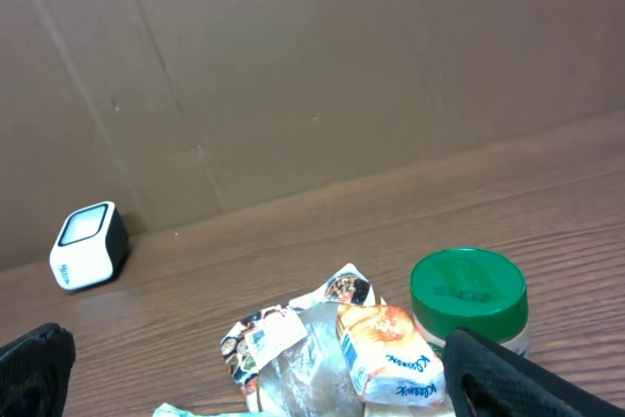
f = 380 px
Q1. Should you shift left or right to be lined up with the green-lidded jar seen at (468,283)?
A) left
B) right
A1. B)

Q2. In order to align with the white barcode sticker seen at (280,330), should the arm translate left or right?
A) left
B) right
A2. B)

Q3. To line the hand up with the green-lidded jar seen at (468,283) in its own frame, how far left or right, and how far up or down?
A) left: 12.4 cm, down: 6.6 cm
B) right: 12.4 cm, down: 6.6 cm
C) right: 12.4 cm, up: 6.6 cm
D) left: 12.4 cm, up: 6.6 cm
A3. B)

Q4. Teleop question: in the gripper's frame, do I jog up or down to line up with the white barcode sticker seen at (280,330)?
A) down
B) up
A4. A)

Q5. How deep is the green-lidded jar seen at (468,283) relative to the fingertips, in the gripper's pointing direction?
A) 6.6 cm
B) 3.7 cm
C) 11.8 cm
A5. C)

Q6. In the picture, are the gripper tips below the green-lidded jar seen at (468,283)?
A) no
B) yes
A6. B)

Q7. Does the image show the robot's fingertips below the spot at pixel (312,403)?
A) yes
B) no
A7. B)

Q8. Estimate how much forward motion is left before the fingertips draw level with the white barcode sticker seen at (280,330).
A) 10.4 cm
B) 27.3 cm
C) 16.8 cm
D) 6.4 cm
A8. C)

